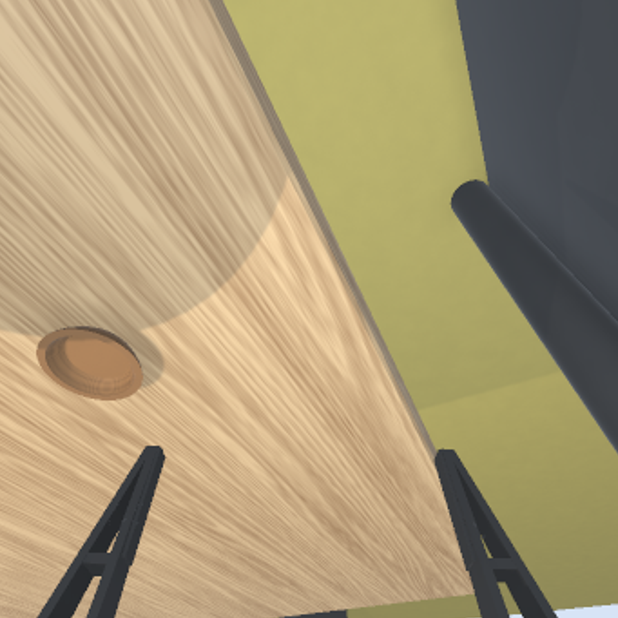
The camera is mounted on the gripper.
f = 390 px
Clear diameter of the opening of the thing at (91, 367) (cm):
4 cm
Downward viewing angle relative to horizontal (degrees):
53°
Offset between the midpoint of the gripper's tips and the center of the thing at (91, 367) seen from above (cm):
12 cm
